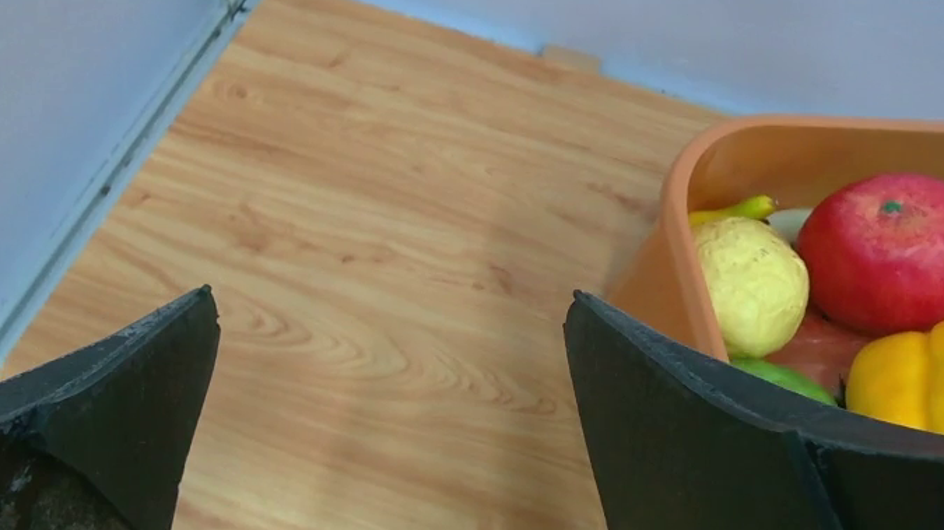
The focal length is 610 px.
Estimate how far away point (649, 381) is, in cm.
10.1
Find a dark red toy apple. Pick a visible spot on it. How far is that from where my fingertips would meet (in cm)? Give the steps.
Where the fingertips would meet: at (391, 304), depth ≈ 14.9 cm
Dark red toy apple: at (885, 245), depth ≈ 27.3 cm
Ahead = object depth − fingertip depth = 27.3 − 14.9 = 12.4 cm
Right of the fingertips ≈ 22.5 cm
Down from the fingertips ≈ -1.2 cm
Straight-line distance = √(ahead² + right² + down²) = √(12.4² + 22.5² + (-1.2)²) = 25.7 cm
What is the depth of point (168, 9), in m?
0.527
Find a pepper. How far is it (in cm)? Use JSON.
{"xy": [915, 368], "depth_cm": 25.3}
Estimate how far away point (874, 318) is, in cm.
28.4
